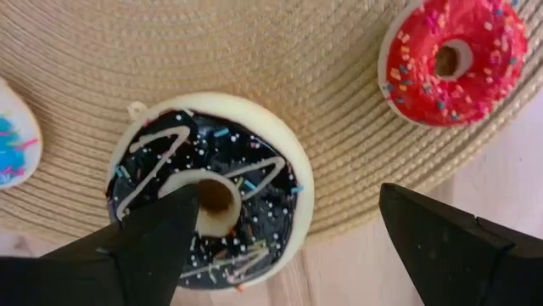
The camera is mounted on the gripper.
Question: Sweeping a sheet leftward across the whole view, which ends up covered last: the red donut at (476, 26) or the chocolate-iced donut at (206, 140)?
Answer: The chocolate-iced donut.

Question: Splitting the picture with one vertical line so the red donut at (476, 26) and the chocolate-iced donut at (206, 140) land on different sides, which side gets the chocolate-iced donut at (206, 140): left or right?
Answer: Left.

